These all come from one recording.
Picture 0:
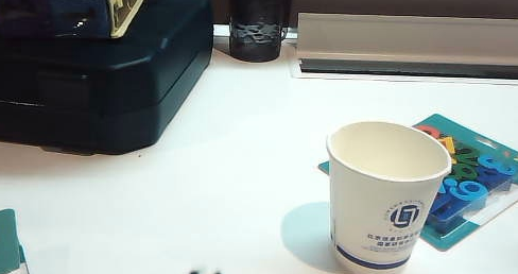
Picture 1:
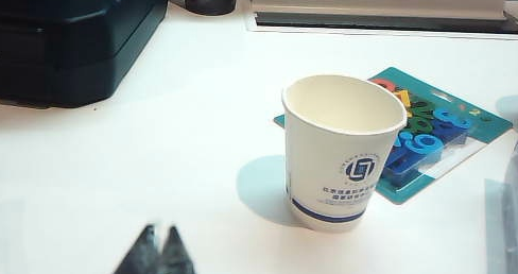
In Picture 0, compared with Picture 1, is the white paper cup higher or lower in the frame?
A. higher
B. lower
B
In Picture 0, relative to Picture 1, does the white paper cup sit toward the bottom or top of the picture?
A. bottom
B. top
A
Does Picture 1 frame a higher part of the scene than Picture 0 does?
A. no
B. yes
A
